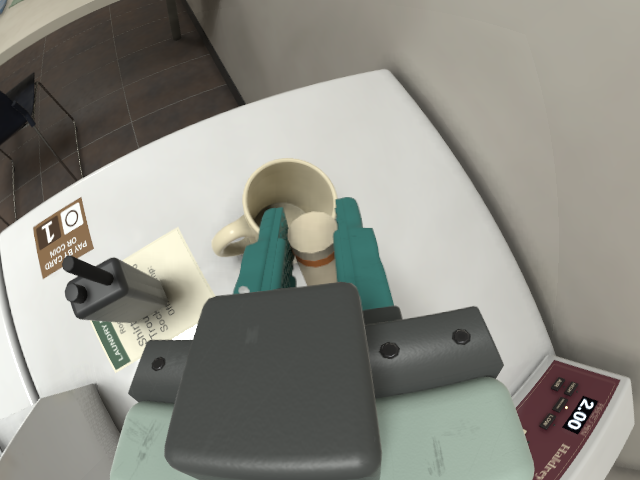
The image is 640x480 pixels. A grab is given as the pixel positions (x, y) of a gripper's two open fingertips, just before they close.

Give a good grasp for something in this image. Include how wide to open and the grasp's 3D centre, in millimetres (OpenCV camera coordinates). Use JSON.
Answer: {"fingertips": [[58, 326], [98, 236]], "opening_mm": 68, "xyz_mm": [-160, 28, 154]}

